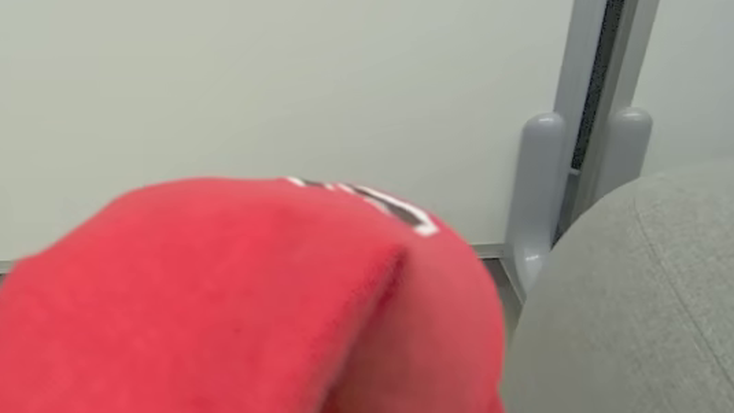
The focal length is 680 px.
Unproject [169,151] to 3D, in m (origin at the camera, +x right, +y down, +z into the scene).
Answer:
(-0.215, -0.062, 0.717)

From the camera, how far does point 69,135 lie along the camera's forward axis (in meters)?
0.691

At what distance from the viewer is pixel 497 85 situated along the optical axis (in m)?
0.723

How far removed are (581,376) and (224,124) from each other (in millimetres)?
440

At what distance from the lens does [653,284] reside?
39.2 cm

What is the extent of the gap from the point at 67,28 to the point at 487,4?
40.1cm

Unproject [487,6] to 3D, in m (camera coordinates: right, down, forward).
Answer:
(0.105, -0.184, 0.677)

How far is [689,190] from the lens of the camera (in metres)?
0.446

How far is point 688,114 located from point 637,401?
0.486 meters

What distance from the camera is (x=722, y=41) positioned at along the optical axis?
725 millimetres

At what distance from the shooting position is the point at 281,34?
2.177 ft

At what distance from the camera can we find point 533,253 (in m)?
0.824

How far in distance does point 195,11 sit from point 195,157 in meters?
0.160

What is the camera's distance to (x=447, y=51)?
695mm

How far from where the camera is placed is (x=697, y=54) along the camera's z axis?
731 mm

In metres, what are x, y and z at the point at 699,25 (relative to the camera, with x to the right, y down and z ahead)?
(0.294, -0.164, 0.715)

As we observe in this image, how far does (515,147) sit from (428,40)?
155 mm
